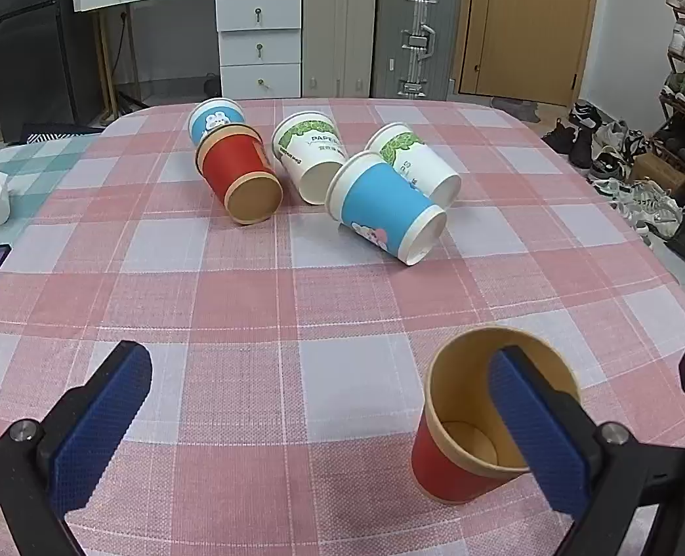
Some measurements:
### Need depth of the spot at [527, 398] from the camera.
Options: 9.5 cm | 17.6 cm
9.5 cm

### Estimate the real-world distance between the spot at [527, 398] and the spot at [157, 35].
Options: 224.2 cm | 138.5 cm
224.2 cm

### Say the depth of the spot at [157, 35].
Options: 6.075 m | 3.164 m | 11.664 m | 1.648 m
1.648 m

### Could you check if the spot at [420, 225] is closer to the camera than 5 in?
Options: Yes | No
No

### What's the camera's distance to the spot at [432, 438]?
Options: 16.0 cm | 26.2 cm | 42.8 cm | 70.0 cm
16.0 cm

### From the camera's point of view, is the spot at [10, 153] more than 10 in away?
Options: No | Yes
Yes

